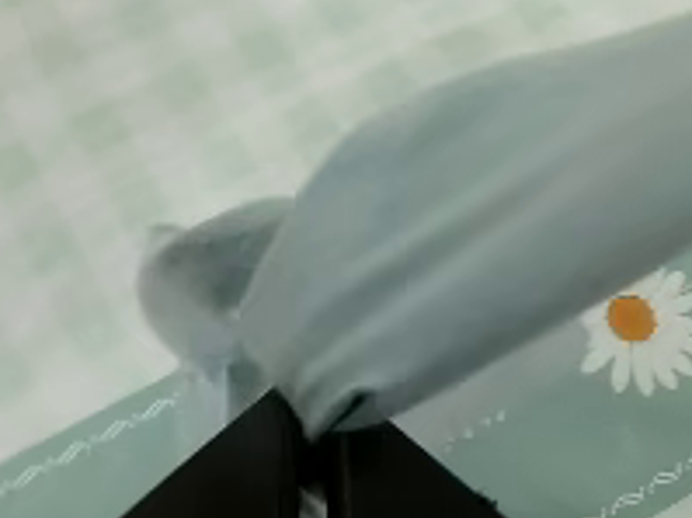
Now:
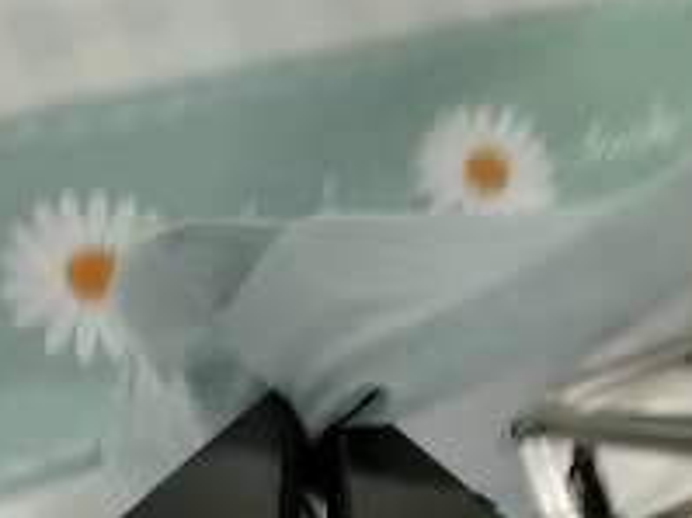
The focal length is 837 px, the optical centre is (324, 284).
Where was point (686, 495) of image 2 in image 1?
out of view
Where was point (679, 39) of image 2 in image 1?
out of view
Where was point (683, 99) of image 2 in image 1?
out of view
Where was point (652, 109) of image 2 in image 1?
out of view
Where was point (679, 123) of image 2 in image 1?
out of view
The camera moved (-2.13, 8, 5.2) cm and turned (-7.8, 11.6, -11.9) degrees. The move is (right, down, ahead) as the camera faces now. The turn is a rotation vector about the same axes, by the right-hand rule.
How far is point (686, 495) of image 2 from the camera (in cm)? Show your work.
In image 1: out of view, so can't triangulate
Depth ≈ 66.8 cm
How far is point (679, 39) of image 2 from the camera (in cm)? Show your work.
In image 1: out of view, so can't triangulate
Depth ≈ 72.4 cm
